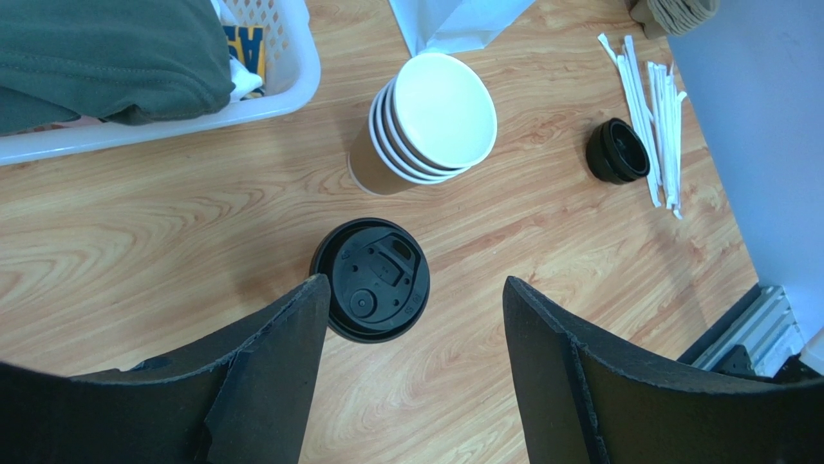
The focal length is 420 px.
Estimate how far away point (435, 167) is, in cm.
30.3
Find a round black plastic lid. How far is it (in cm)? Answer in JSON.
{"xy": [370, 258], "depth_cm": 28.6}
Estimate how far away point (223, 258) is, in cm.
33.6
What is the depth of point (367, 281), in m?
0.282
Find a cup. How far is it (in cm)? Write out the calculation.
Location: (445, 115)
Edges: (429, 53), (457, 168)
Size in pixels = √((457 - 429)² + (168 - 53)²) = 118 px
Actual size ≈ 8.7 cm
Depth = focal length · actual size / size in pixels = 420 · 8.7 / 118 = 31.0 cm
